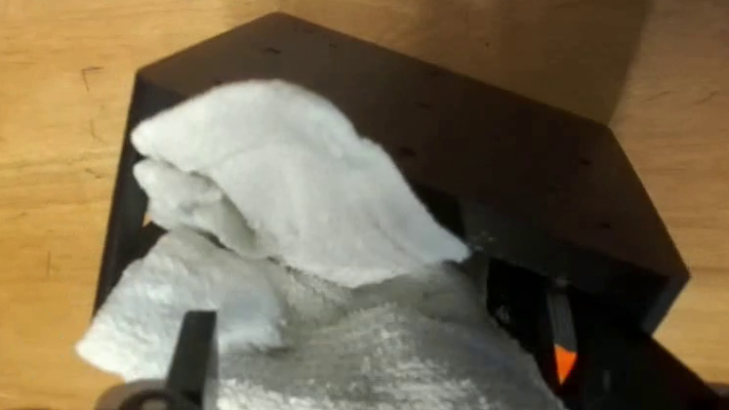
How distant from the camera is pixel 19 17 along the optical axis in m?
0.311

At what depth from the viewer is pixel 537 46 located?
0.279 meters

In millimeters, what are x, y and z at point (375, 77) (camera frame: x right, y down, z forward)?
(3, -43, 247)

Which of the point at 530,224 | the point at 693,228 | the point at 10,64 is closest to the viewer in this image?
the point at 530,224

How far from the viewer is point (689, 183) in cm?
29.1

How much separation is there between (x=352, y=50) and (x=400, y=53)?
0.026 meters

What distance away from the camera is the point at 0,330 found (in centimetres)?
39.7

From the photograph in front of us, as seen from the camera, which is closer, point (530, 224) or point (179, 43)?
point (530, 224)

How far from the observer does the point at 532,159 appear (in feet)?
0.711

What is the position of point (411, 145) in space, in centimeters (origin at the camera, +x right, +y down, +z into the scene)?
(1.2, -1.5, 19.3)

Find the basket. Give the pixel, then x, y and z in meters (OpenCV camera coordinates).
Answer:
(520,143), at (0.047, -0.018, 0.228)

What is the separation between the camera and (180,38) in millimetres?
302

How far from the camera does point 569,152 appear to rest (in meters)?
0.235

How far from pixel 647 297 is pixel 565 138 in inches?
3.81

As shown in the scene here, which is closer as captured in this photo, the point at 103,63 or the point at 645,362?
the point at 645,362

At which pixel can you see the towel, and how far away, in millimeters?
(315, 188), 170 millimeters

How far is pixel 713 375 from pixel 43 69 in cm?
32.6

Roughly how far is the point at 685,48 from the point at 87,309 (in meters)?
0.305

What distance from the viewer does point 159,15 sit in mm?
299
